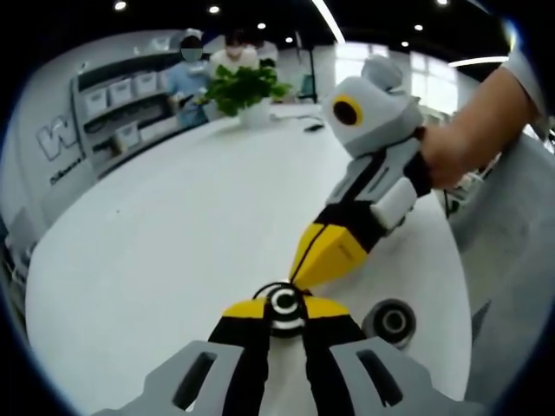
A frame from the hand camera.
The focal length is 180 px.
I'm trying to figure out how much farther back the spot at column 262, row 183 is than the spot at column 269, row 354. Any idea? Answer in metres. 0.199 m
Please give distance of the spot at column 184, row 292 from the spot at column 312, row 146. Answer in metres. 0.420 m
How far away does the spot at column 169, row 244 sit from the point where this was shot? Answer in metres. 0.201 m
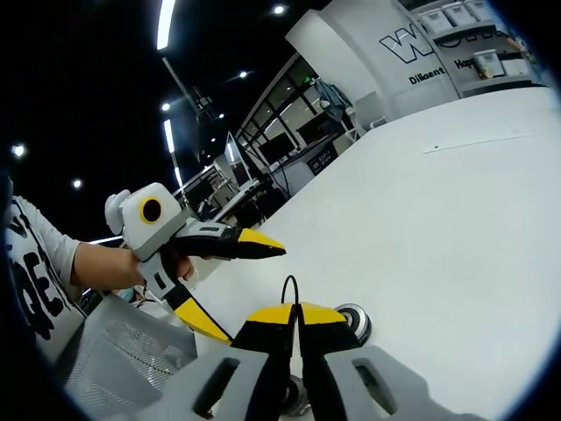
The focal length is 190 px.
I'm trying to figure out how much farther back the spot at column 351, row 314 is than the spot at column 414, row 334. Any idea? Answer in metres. 0.038 m
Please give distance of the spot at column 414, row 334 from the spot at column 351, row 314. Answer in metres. 0.058 m
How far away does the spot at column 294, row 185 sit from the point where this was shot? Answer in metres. 2.271 m
